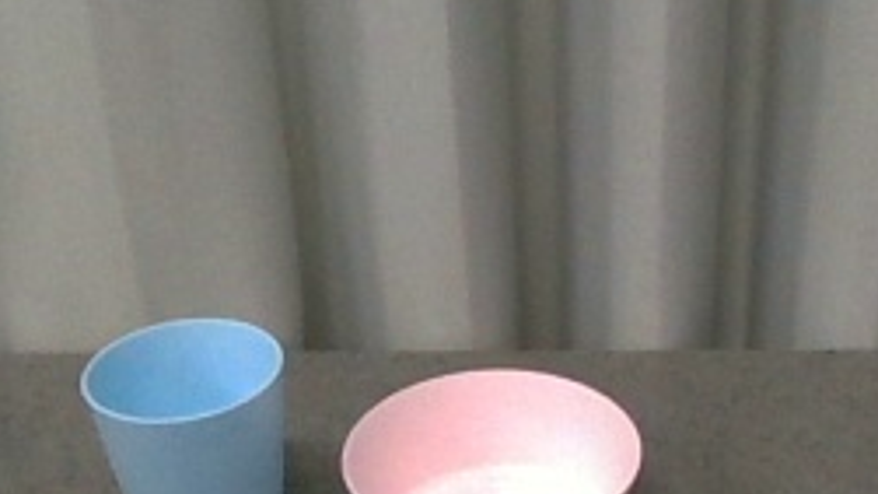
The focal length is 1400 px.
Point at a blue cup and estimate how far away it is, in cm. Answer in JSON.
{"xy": [201, 485], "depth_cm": 53.0}
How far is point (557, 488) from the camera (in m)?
0.594
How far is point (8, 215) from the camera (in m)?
0.683
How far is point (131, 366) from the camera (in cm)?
56.4
